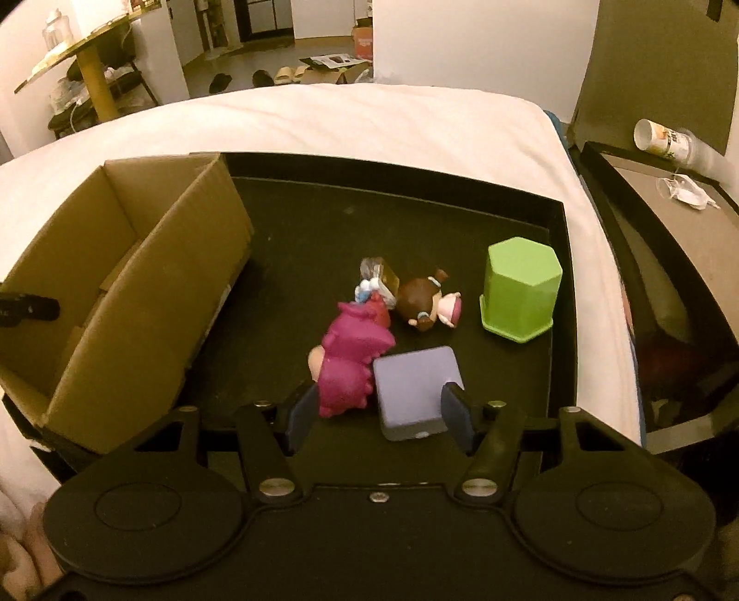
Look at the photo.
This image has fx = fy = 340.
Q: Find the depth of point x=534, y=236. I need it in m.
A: 0.293 metres
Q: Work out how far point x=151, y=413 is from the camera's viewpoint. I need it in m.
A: 0.164 metres
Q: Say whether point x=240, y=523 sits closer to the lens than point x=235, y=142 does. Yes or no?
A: Yes
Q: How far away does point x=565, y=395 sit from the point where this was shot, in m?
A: 0.184 metres
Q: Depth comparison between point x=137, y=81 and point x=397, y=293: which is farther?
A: Point x=137, y=81
